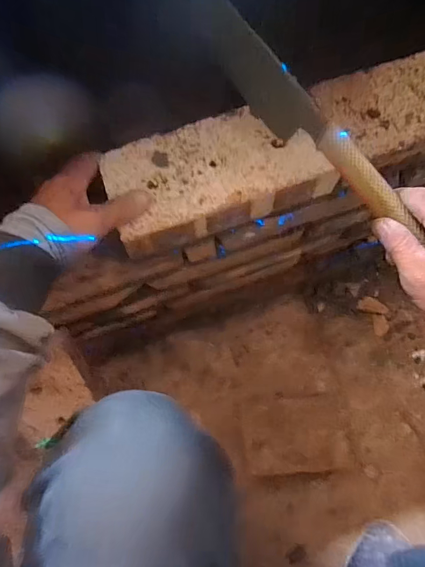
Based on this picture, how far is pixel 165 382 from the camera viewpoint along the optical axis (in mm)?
654

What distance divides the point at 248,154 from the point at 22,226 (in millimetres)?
222

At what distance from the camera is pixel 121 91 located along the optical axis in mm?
759

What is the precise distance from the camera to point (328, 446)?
1.876ft

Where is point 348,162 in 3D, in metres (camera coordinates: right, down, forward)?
(0.117, -0.104, 0.322)

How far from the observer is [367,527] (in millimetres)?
567

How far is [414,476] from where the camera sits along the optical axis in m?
0.612

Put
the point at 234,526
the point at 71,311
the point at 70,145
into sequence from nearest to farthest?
1. the point at 234,526
2. the point at 71,311
3. the point at 70,145

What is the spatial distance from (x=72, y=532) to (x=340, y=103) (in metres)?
0.450

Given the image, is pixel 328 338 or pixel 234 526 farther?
pixel 328 338

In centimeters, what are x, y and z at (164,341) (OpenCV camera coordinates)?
(-8.6, 10.5, 67.2)

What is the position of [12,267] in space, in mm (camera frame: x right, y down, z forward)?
(-158, -13, 297)

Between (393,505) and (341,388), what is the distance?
19.2 centimetres

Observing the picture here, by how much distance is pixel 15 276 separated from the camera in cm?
30.0

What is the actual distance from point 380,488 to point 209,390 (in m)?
0.316

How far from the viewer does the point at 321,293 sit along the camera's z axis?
699 millimetres

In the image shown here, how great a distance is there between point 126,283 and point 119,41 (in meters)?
0.526

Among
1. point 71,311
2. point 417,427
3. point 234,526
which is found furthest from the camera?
point 417,427

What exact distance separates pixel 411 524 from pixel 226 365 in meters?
0.379

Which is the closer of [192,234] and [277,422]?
[192,234]

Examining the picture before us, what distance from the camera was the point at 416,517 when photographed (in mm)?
595

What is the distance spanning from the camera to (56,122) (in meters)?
0.693

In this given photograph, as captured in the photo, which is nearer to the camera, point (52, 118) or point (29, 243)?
point (29, 243)
